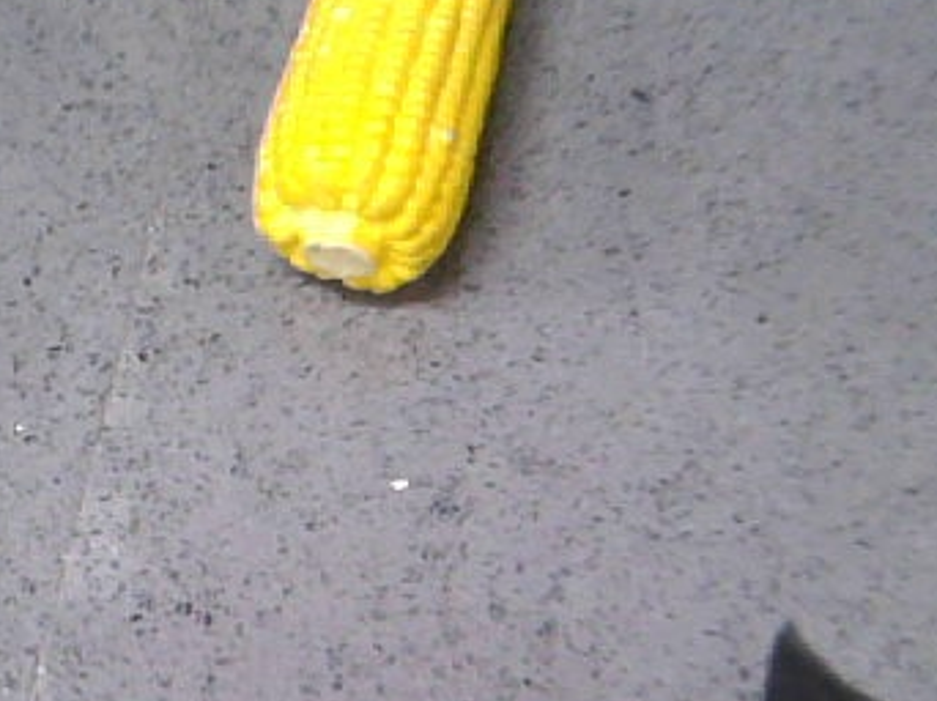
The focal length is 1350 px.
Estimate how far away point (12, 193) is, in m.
0.36
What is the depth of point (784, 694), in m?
0.11
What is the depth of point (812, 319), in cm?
33.0
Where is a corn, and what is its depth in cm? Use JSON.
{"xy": [387, 83], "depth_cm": 31.1}
